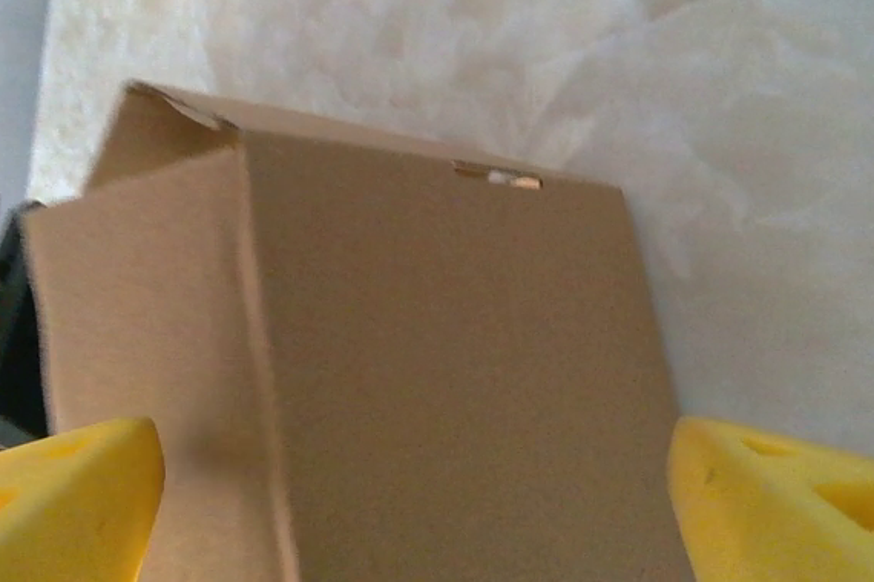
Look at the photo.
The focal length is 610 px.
- How much more must the gripper move forward for its fingers to be level with the brown box at (387,343)? I need it in millimeters. Just the number.
= 21
- need to line up on the brown box at (387,343), how much each way
I need it in millimeters.
= left 5, up 4
